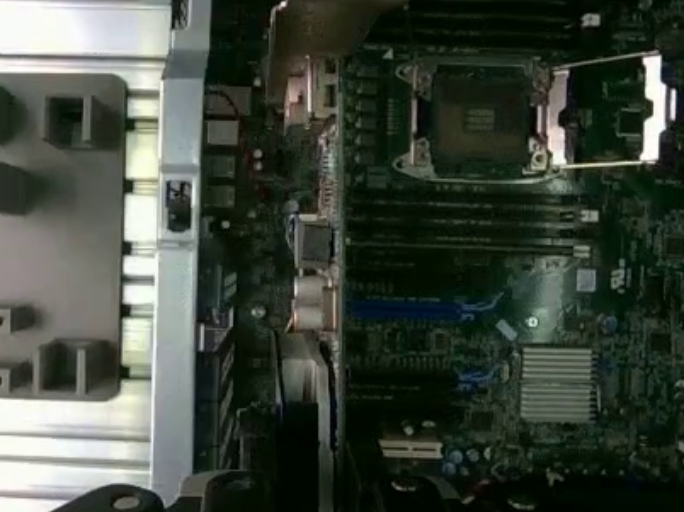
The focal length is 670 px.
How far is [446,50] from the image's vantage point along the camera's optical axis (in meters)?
0.41

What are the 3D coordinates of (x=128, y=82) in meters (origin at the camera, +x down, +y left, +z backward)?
(-0.111, 0.137, -0.415)

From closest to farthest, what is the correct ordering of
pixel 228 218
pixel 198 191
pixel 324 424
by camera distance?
pixel 324 424, pixel 198 191, pixel 228 218

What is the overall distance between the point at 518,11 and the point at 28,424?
0.40 metres

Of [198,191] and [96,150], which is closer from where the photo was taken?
[198,191]

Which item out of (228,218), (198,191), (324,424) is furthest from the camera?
(228,218)

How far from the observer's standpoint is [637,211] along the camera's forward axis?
0.42 m

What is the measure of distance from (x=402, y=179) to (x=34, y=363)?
24.1 centimetres

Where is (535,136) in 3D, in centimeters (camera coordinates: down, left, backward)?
(-7.2, -11.5, -41.4)

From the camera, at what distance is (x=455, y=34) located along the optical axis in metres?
0.41

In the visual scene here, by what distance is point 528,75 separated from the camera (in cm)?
41.4

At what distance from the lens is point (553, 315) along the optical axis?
16.51 inches

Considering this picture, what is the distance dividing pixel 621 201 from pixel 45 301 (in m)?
0.36

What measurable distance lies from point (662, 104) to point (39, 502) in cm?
43.5

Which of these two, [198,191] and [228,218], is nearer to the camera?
[198,191]

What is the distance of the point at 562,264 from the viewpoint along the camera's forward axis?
419 millimetres

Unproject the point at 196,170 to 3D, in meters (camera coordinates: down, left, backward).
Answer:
(-0.033, 0.056, -0.254)

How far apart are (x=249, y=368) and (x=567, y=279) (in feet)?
0.66

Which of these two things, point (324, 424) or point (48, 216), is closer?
point (324, 424)

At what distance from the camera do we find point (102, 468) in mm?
416

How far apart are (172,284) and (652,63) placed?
0.28m

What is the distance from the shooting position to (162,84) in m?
0.25

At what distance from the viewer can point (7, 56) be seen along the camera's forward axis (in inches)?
16.16
